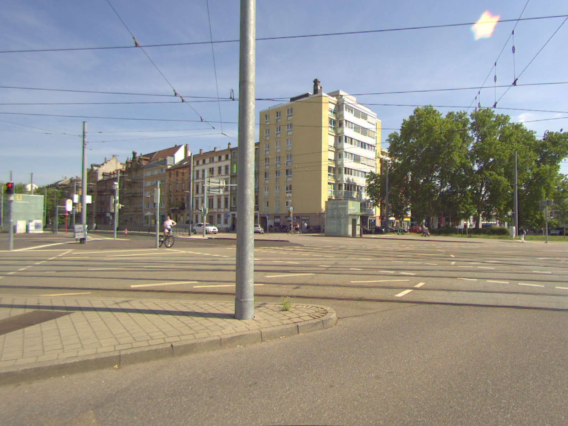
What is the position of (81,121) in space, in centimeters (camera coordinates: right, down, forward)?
(-1329, -581, 2390)

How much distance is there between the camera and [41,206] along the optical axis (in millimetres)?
42311

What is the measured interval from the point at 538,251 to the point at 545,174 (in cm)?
4336

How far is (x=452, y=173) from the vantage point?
50905 millimetres

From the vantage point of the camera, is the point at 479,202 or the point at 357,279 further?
the point at 479,202

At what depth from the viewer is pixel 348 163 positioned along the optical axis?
62517 millimetres

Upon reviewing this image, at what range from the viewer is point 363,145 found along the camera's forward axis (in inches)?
2620

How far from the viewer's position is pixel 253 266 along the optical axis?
10.7m

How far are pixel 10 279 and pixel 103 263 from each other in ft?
10.7

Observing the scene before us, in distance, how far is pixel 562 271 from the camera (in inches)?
394

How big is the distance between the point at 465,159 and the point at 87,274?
170 feet

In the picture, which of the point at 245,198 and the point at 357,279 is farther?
the point at 357,279

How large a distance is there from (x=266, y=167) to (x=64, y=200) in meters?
36.7

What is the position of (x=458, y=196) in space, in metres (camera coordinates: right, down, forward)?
(27.18, -2.48, 52.75)

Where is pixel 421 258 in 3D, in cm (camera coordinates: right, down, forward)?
(555, 174, 1373)

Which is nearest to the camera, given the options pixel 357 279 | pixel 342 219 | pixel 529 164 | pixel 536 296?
pixel 536 296

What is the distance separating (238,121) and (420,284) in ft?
18.3

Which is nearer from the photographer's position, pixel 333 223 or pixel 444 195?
pixel 333 223

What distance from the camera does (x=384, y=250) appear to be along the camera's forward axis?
700 inches

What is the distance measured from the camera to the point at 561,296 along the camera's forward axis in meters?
6.49

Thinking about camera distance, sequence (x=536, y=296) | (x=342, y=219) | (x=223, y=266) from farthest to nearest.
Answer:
(x=342, y=219) → (x=223, y=266) → (x=536, y=296)

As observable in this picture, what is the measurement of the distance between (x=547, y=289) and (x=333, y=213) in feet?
117

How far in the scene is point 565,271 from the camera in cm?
1012
